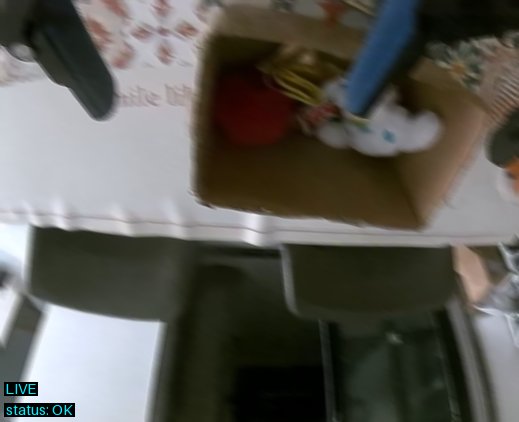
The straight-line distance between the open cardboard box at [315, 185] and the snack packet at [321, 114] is 0.09 m.
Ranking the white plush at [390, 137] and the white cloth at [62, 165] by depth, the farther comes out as the white cloth.
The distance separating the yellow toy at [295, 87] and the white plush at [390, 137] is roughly 0.11 m.
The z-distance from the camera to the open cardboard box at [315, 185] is 0.30 m.
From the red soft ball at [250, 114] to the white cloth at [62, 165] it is 0.32 m.
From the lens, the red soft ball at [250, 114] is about 0.29 m away.
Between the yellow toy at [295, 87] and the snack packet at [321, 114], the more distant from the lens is the snack packet.
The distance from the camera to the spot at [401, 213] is 0.30 m.
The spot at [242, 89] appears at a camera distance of 0.29 m.
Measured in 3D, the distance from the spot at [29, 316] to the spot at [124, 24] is 3.24 m.
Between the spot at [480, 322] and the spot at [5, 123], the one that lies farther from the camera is the spot at [480, 322].
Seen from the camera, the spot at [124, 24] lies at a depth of 0.27 m.
